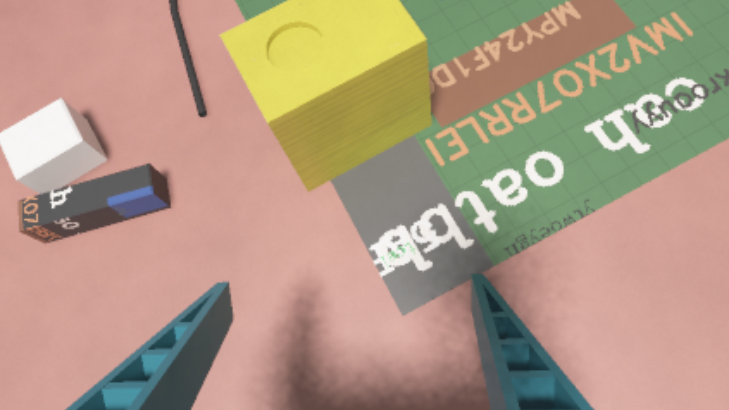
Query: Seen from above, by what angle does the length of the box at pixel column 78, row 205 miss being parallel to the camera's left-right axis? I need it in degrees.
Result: 14 deg
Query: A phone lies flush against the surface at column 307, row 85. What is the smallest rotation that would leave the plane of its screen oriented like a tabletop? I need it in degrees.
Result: 0 deg
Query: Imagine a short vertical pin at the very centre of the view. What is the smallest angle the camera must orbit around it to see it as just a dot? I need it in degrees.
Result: 21 deg
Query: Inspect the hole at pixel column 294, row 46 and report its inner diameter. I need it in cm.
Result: 2.2 cm
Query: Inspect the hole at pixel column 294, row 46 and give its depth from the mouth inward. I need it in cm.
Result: 0.3 cm
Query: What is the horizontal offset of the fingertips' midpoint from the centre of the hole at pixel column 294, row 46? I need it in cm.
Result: 10.2 cm
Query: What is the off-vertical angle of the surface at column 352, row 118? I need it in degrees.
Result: 0 deg
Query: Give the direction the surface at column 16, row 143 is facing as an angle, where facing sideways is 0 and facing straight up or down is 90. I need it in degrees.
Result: 90 deg
